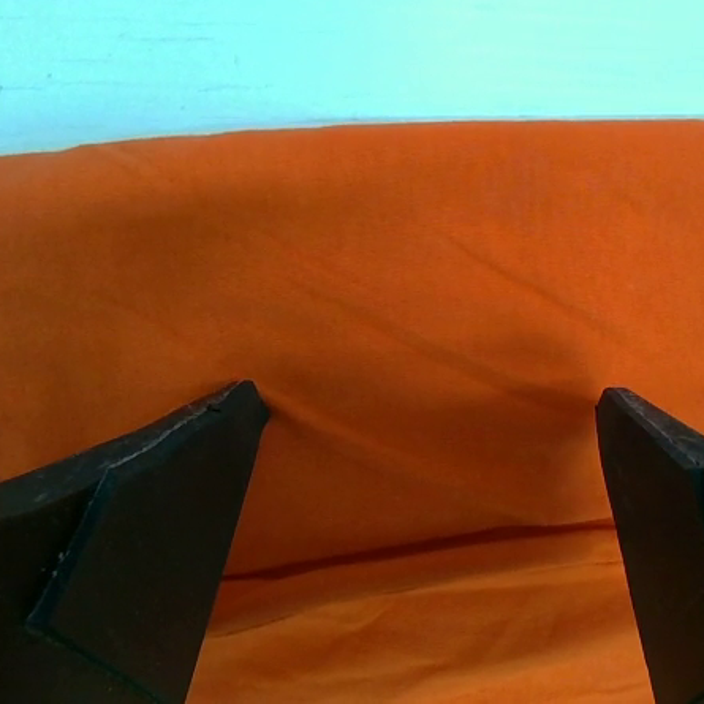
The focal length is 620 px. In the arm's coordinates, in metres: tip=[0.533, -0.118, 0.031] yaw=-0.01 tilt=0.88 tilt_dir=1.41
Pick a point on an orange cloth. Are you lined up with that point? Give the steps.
Orange cloth: pixel (432, 293)
Spot straight below the gripper: (420, 396)
Gap right in the image: about 0.003 m
Gap up in the image: about 0.025 m
Image right, in the arm's axes = (cos(yaw), sin(yaw)) = (cos(-0.01), sin(-0.01)) = (1.000, -0.010)
Image up, in the arm's axes = (-sin(yaw), cos(yaw)) = (0.010, 1.000)
Move = gap right * image right + gap up * image up = 0.003 * (1.000, -0.010) + 0.025 * (0.010, 1.000) = (0.003, 0.025) m
Goal = tip + move = (0.533, -0.118) + (0.003, 0.025) = (0.536, -0.093) m
Length of the move = sqrt(0.003^2 + 0.025^2) = 0.025 m
Lined up (within 0.02 m)? 0.025 >= 0.02, so no
